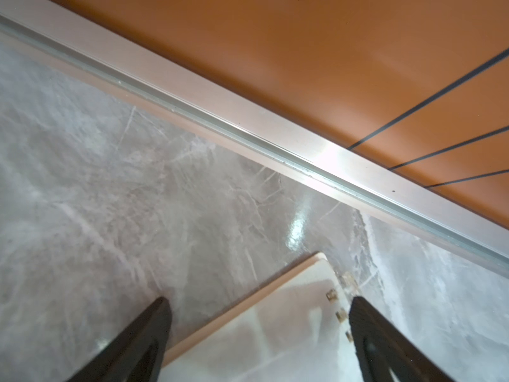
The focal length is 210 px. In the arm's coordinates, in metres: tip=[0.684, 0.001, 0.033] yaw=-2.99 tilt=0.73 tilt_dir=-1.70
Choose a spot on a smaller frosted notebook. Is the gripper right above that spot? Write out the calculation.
Smaller frosted notebook: at (280, 337)
Spot straight below the gripper: (256, 302)
Gap right in the image ≈ 0.012 m
Gap up in the image ≈ -0.016 m
Image right, in the arm's axes = (cos(yaw), sin(yaw)) = (cos(-2.99), sin(-2.99)) = (-0.989, -0.151)
Image up, in the arm's axes = (-sin(yaw), cos(yaw)) = (0.151, -0.989)
Move = gap right · image right + gap up · image up = 0.012 · (-0.989, -0.151) + (-0.016) · (0.151, -0.989) = (-0.014, 0.014) m
Target = tip + move = (0.684, 0.001) + (-0.014, 0.014) = (0.670, 0.015) m
Length of the move = √((-0.014)² + 0.014²) = 0.01980 m
Lined up (within 0.02 m)? 0.01980 < 0.02, so yes
